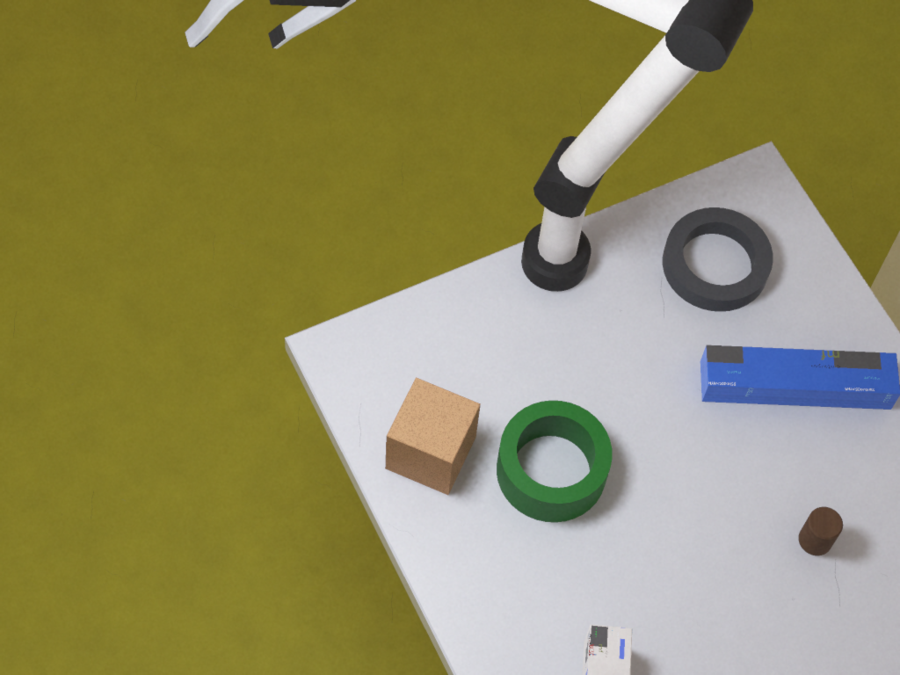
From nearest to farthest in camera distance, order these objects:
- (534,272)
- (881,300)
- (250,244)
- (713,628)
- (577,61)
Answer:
(713,628)
(534,272)
(881,300)
(250,244)
(577,61)

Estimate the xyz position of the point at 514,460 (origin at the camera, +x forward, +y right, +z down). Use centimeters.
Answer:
(174.3, 6.2, 11.8)

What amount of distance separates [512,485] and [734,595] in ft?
0.778

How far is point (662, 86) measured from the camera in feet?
5.042

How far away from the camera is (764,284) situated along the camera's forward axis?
188.0 centimetres

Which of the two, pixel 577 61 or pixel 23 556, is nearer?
pixel 23 556

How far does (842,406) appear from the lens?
6.022ft

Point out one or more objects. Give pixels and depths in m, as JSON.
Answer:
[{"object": "cylinder", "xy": [820, 531], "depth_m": 1.725}]

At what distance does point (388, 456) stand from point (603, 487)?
0.211 m

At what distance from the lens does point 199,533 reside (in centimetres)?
265.3

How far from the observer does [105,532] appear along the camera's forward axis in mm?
2648

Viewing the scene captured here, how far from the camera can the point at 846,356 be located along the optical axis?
5.981 ft

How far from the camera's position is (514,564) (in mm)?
1744

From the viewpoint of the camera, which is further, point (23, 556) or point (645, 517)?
point (23, 556)

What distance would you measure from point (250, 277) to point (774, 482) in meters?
1.258

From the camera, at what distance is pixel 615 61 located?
308.3cm

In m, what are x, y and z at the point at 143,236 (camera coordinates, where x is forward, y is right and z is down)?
(2.881, -0.486, -0.160)

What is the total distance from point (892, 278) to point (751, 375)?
2.529 feet
